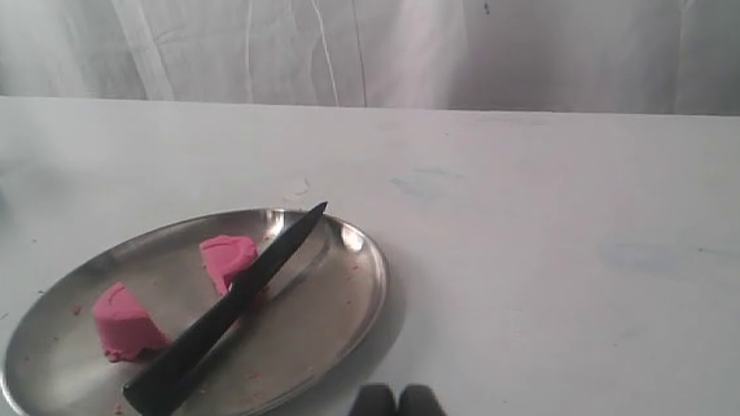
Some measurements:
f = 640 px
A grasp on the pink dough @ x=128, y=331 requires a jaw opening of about 3.5 cm.
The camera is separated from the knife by 35.1 cm.
